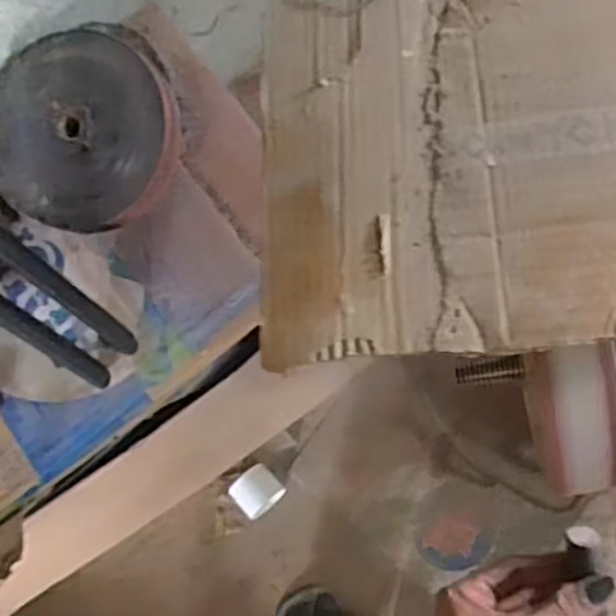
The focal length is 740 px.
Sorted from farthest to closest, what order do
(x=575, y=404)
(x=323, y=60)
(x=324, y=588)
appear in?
(x=324, y=588), (x=323, y=60), (x=575, y=404)

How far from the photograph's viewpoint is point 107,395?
31.77 inches

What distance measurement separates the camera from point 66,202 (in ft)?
2.60

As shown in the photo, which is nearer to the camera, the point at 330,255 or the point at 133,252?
the point at 330,255

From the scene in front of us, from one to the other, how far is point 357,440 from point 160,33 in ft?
1.98

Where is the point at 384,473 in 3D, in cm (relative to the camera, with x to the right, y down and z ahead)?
(11.6, 24.8, 109.5)

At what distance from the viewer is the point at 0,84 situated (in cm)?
83.5

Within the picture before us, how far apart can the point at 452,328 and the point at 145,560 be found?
1.01m

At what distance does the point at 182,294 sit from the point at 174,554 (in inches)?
21.83

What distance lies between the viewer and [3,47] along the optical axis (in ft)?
2.81

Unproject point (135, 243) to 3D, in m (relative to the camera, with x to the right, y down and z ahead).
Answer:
(-0.179, -0.067, 0.829)

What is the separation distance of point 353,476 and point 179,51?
0.62 m

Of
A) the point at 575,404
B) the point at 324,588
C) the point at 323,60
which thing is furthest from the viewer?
the point at 324,588

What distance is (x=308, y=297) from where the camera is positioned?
1.185 ft

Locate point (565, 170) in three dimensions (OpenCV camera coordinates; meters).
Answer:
(0.122, -0.064, 0.344)

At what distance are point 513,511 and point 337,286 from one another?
775mm

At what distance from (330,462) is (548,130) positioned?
828 millimetres

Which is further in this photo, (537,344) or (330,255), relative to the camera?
(330,255)

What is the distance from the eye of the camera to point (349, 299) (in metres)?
0.35

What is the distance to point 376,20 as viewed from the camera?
403mm

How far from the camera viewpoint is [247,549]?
110.5cm

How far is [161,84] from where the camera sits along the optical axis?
78.3cm

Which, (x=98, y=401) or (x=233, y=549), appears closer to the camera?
(x=98, y=401)
